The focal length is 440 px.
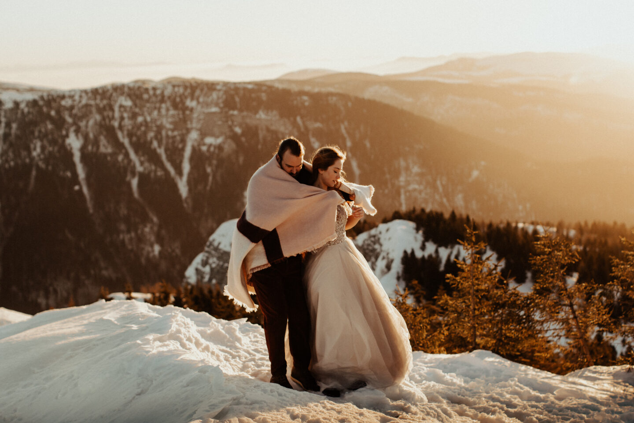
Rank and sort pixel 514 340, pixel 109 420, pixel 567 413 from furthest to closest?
pixel 514 340, pixel 567 413, pixel 109 420

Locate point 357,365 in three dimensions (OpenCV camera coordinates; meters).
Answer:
(0.41, 1.55, 4.44)

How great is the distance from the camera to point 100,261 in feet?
253

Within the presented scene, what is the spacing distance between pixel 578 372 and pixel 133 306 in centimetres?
640

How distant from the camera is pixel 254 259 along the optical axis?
4.38 meters

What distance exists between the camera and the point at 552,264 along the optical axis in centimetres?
802

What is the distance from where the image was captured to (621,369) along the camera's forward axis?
19.2ft

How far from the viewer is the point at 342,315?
441cm

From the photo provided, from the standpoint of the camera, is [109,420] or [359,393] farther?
[359,393]

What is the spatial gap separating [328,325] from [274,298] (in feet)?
1.98

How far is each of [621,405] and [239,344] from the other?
435 cm

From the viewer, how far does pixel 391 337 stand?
15.3 feet

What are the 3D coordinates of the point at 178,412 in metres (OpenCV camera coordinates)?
(-1.04, 1.50, 3.30)

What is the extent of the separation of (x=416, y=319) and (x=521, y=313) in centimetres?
247

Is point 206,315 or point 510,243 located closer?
point 206,315

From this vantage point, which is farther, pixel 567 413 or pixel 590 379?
pixel 590 379

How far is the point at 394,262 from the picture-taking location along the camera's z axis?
23.9m

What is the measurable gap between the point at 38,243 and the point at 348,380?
8804cm

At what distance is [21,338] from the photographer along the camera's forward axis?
17.6 feet

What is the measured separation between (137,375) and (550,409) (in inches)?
155

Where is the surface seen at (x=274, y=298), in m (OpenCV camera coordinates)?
(-0.43, 0.87, 4.41)

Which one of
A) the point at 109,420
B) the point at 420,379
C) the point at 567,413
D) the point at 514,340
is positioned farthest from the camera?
the point at 514,340

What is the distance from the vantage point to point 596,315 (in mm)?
7645
